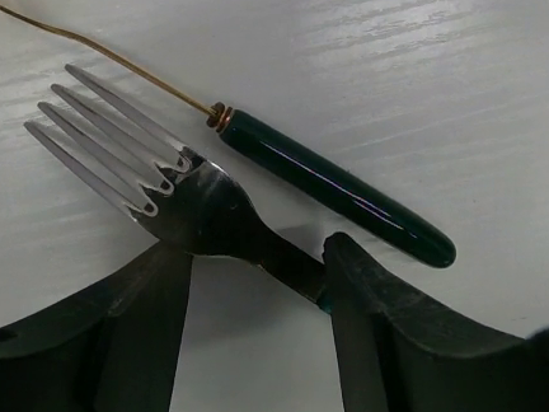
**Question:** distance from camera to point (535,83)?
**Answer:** 15.4 centimetres.

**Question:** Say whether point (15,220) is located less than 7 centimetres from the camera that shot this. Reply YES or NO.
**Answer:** NO.

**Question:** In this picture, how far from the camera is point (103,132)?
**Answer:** 13.8 centimetres.

